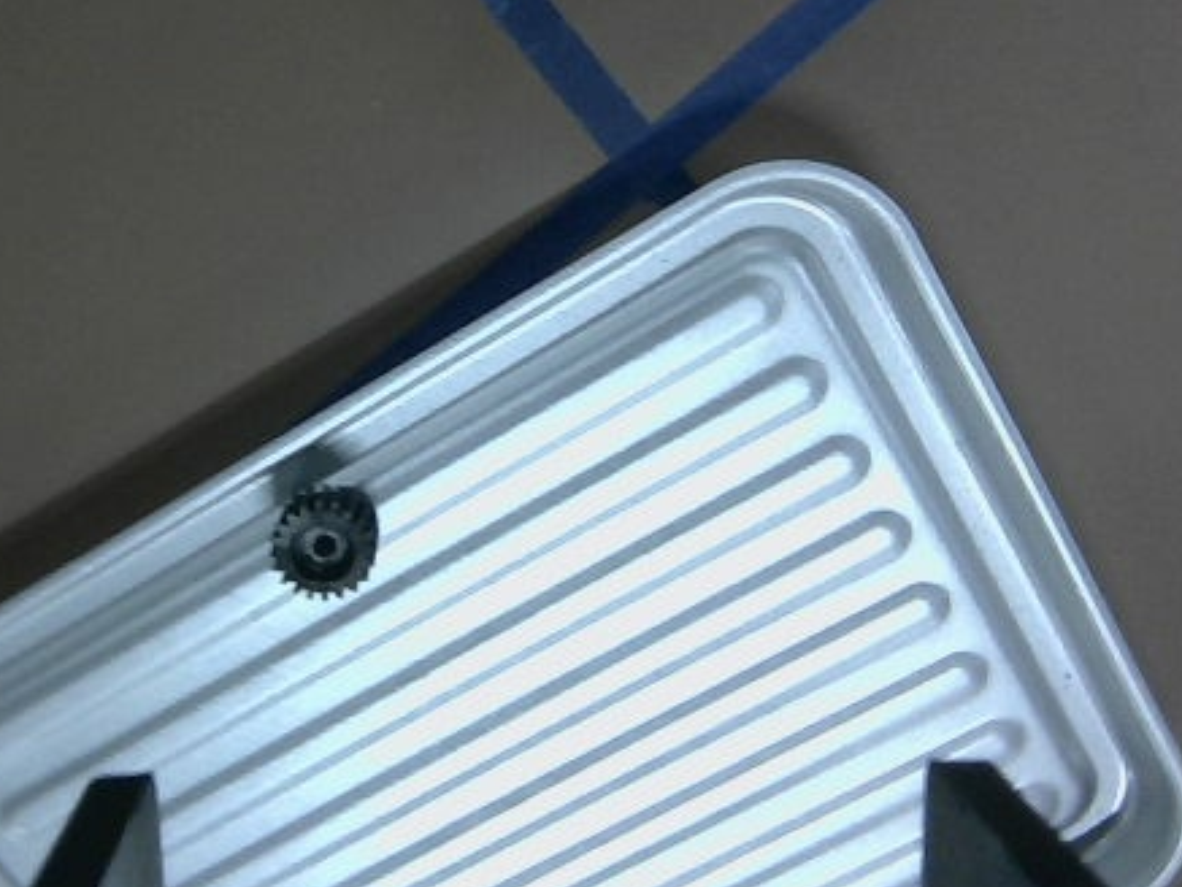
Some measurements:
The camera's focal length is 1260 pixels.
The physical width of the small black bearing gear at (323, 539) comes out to 2 cm.
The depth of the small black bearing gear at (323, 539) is 25 cm.
